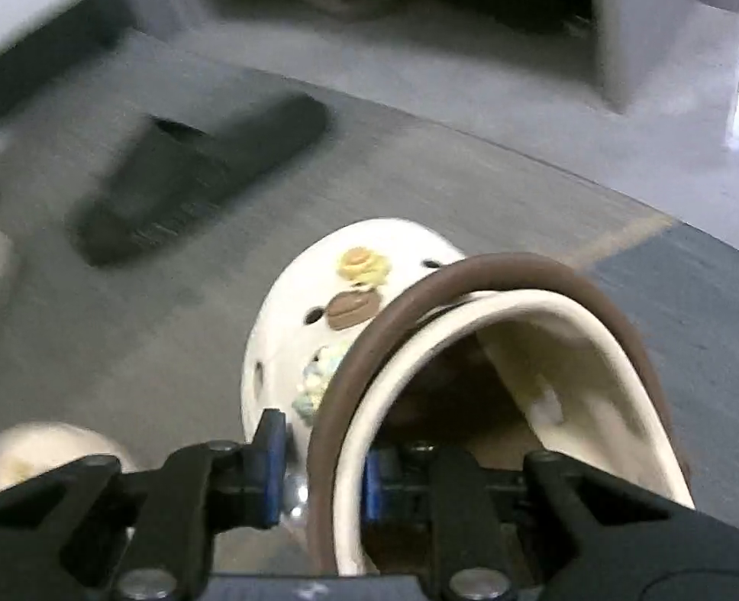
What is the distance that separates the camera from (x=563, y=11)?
0.581 metres

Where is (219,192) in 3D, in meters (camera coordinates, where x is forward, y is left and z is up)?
(0.472, 0.129, 0.094)

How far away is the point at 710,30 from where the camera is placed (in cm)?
54.4

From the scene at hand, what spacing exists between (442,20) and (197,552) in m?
0.733

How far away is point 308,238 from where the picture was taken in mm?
452

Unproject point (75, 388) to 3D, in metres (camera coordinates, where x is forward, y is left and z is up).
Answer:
(0.406, 0.234, -0.071)

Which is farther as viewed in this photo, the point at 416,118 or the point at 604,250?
the point at 416,118

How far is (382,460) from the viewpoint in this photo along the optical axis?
102mm

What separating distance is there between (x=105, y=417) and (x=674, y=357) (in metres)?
0.392

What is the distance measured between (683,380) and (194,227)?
41.4cm

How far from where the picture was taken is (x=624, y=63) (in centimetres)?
43.9

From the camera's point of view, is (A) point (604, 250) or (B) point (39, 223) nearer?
(A) point (604, 250)

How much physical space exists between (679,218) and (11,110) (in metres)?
1.043

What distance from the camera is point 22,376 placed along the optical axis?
0.428 meters

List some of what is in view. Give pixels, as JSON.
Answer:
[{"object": "cream clog", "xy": [382, 309]}]

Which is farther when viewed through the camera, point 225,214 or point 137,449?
point 225,214

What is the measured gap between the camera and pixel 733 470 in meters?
0.261

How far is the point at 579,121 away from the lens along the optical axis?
0.480 metres
